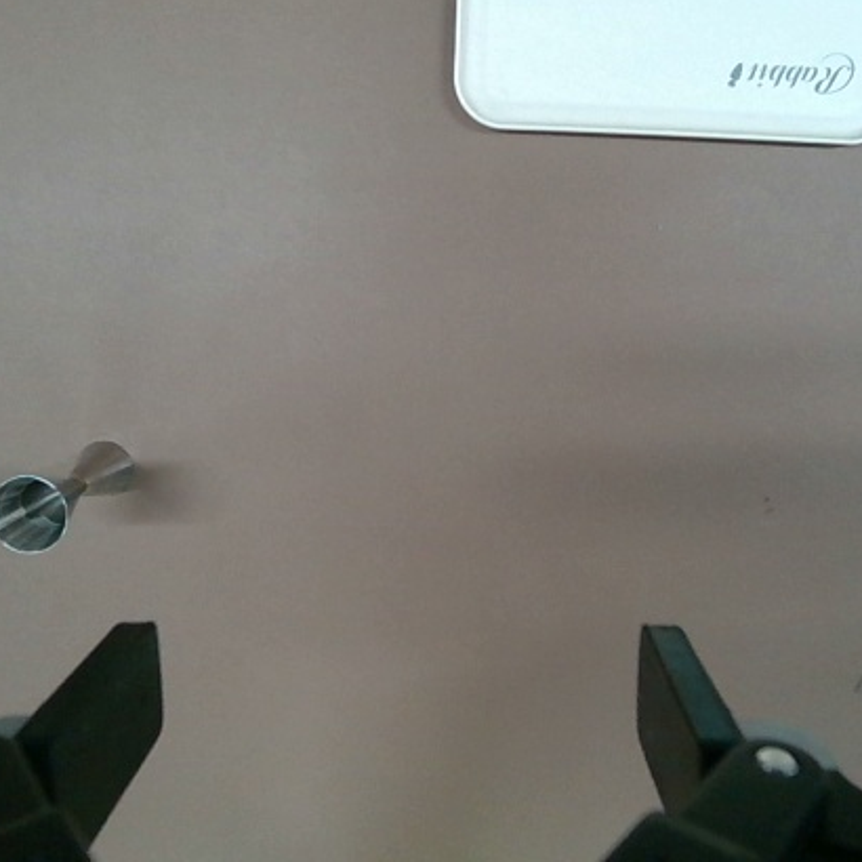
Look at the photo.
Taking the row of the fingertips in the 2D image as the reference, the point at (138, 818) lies below it.
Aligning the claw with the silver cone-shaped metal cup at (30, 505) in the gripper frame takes 24.5 centimeters left and 5.1 centimeters down.
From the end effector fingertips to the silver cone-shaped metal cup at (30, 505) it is 40.9 centimeters.
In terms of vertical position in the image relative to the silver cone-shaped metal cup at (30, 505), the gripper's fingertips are further down.
